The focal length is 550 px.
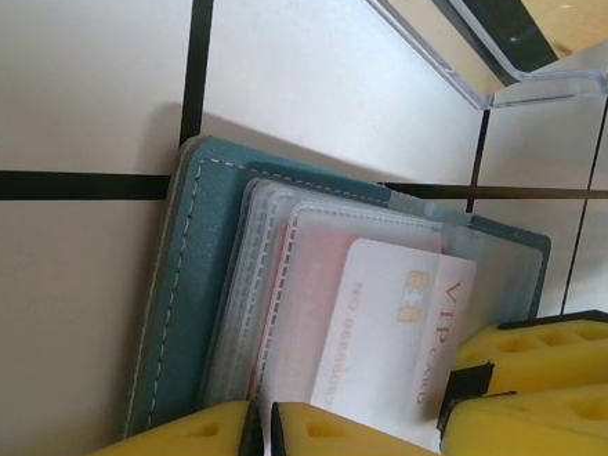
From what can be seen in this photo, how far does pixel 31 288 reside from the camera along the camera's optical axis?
7.5cm

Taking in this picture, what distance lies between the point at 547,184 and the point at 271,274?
0.147 metres

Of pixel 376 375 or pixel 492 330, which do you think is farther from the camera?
pixel 492 330

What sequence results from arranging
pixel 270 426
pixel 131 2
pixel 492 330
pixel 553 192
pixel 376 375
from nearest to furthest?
pixel 131 2 → pixel 270 426 → pixel 376 375 → pixel 492 330 → pixel 553 192

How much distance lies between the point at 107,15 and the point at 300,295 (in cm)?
5.5

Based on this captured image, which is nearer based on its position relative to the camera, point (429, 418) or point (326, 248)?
point (326, 248)

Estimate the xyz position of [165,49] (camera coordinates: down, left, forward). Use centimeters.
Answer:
(-2.8, 2.2, 8.3)

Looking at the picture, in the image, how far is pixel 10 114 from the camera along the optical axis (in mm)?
69

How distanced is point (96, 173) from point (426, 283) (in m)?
0.080

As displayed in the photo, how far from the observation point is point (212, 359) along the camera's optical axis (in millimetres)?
92

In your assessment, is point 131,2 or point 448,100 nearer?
point 131,2

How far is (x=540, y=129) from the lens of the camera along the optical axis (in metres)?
0.189

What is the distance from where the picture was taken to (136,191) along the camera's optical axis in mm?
85

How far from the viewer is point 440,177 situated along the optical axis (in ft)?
0.490

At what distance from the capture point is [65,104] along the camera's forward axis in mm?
74

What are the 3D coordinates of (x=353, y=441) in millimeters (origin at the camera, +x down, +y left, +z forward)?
(29, -7, 75)

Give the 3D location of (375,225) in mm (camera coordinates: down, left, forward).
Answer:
(0, -14, 112)

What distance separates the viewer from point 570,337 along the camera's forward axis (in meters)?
0.160

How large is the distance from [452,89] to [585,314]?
85 millimetres

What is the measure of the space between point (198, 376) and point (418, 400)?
0.211 ft

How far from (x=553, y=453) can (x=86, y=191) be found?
0.104 m

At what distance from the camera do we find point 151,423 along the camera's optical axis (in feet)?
0.284

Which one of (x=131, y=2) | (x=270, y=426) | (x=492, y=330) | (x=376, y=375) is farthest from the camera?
(x=492, y=330)
